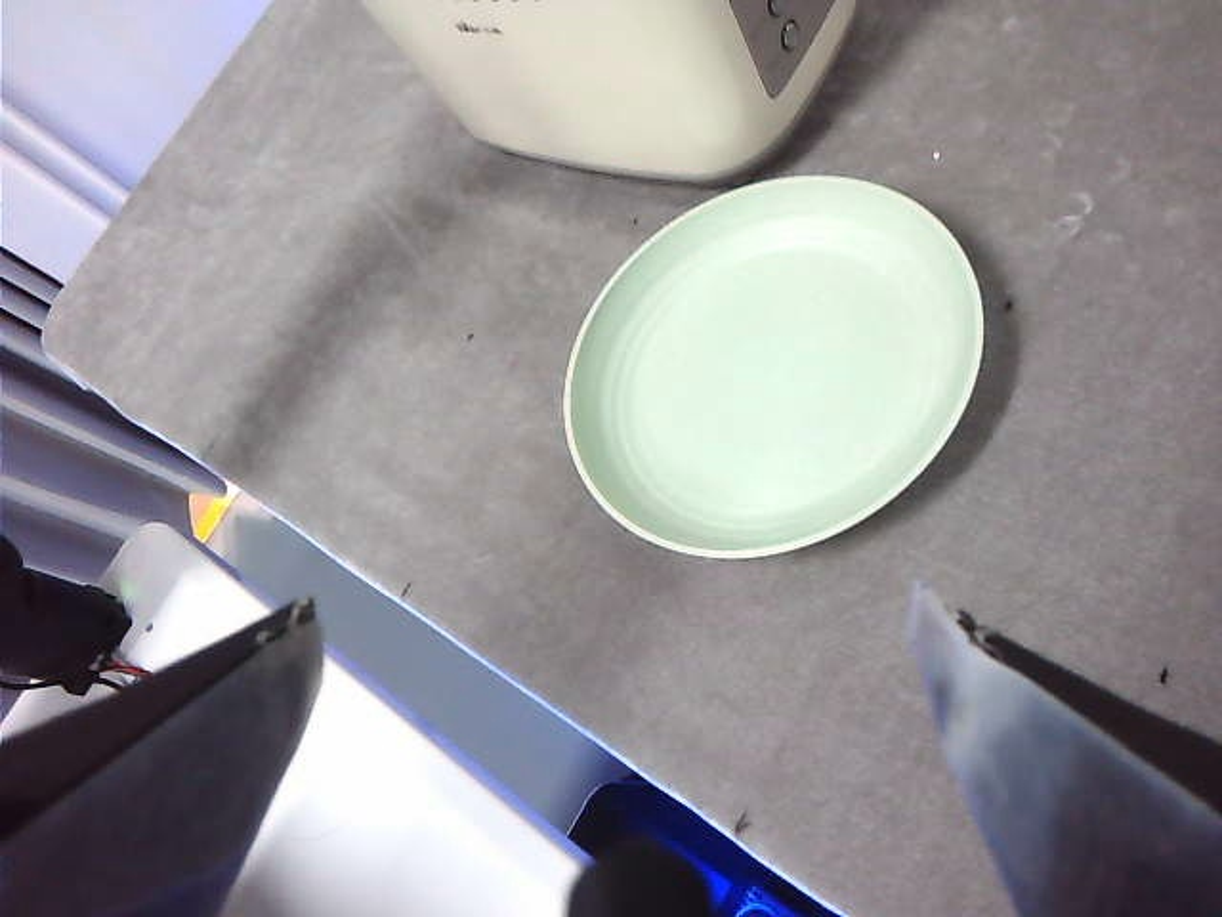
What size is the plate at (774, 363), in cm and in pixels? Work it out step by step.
Real size ≈ 19.8 cm
Edge pixels: (589, 490), (957, 244)
Size in the image = √((957 − 589)² + (490 − 244)²) = 443 px
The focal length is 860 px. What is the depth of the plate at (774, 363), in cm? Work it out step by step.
Distance = focal length × real size / size in the image = 860 × 19.8 / 443 = 38.4 cm
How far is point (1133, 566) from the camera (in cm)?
31.4
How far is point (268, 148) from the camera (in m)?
0.703
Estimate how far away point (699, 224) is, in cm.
45.0
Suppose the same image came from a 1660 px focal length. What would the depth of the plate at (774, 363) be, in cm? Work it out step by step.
Distance = focal length × real size / size in the image = 1660 × 19.8 / 443 = 74.2 cm
